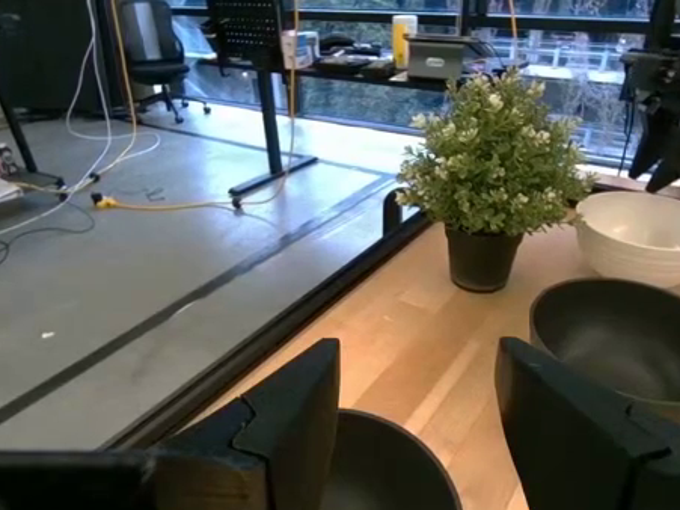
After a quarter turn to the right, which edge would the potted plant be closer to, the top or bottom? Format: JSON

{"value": "bottom"}

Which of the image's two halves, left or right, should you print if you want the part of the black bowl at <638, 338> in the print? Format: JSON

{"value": "right"}

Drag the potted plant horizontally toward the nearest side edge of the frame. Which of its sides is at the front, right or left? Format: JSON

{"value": "right"}

